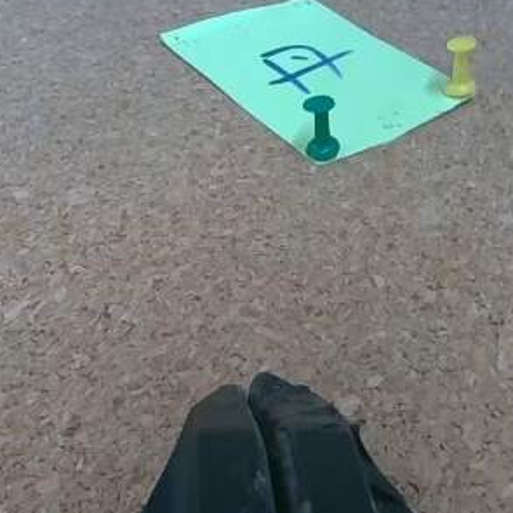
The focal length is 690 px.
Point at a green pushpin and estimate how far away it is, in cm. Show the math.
Location: (320, 127)
Edge pixels: (319, 95), (324, 160)
Span in the image = √((324 - 319)² + (160 - 95)²) = 65 px
Real span ≈ 1.4 cm
Distance from the camera = focal length × real span / span in the image = 690 × 1.4 / 65 = 14.9 cm
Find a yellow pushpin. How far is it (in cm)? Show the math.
Location: (459, 66)
Edge pixels: (459, 37), (459, 98)
Span in the image = 98 - 37 = 61 px
Real span ≈ 1.4 cm
Distance from the camera = focal length × real span / span in the image = 690 × 1.4 / 61 = 15.8 cm
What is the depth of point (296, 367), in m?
0.114
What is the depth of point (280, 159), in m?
0.156
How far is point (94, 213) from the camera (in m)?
0.143
